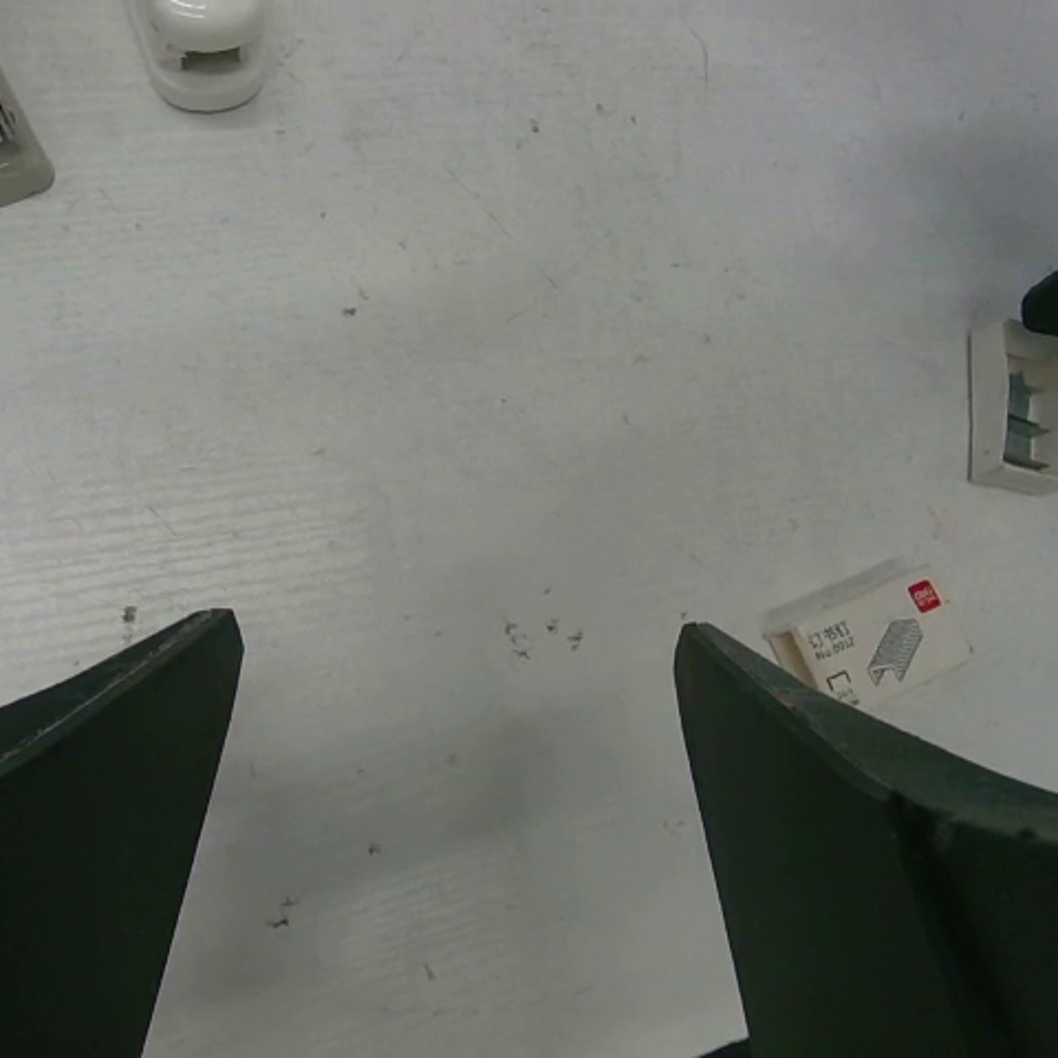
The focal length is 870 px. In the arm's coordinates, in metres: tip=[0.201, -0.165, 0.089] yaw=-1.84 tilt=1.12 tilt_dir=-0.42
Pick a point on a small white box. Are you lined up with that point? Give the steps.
Small white box: pixel (871, 638)
Where the gripper would land if lowered vertically: (379, 667)
Gap right in the image ≈ 0.136 m
Gap up in the image ≈ 0.011 m
Image right, in the arm's axes = (cos(yaw), sin(yaw)) = (cos(-1.84), sin(-1.84)) = (-0.266, -0.964)
Image up, in the arm's axes = (-sin(yaw), cos(yaw)) = (0.964, -0.266)
Move = gap right · image right + gap up · image up = 0.136 · (-0.266, -0.964) + 0.011 · (0.964, -0.266) = (-0.026, -0.134) m
New position = tip + move = (0.201, -0.165) + (-0.026, -0.134) = (0.175, -0.299) m
Distance to move = √((-0.026)² + (-0.134)²) = 0.136 m
Lined up (within 0.02 m)? 0.136 ≥ 0.02, so no
